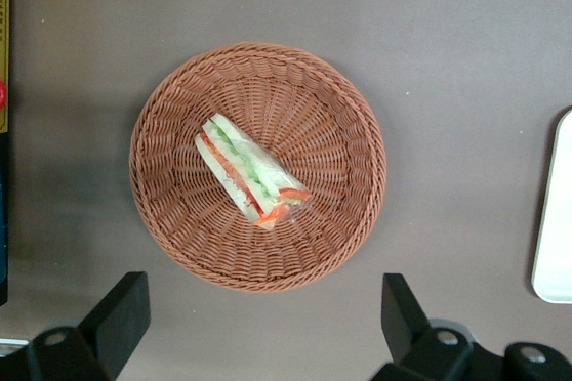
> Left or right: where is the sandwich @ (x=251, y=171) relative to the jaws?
left
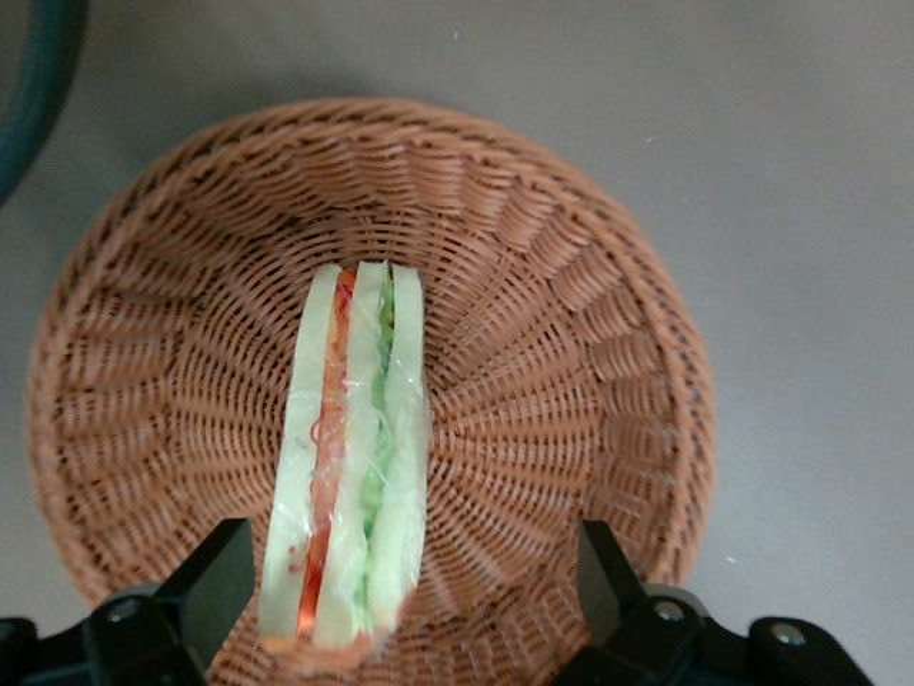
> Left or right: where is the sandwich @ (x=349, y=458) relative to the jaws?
left
